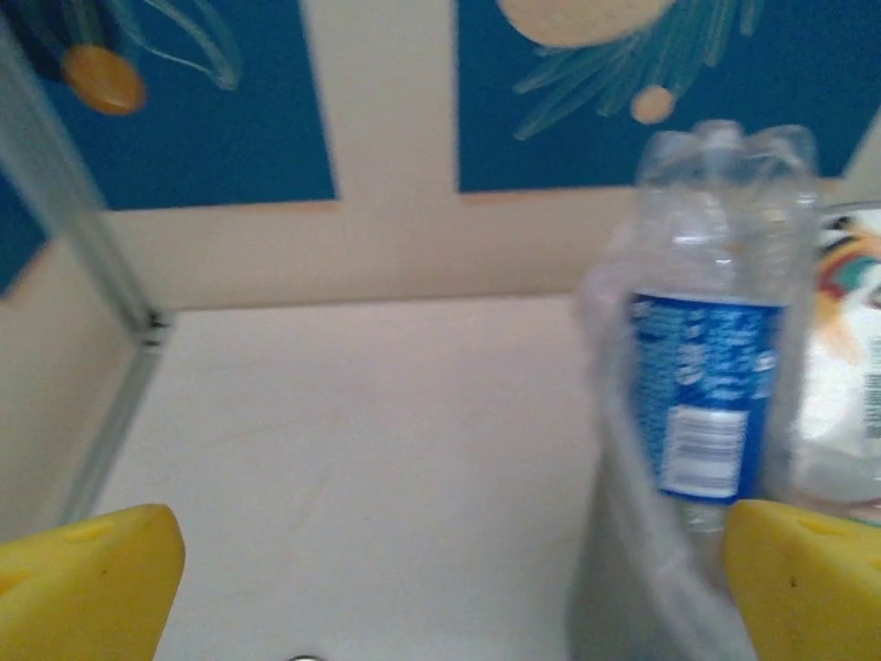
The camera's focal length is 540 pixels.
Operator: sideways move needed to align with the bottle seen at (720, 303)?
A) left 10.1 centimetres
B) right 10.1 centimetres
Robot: B)
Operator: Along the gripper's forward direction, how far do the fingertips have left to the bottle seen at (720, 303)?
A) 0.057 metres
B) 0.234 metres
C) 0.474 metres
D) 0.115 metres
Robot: D)
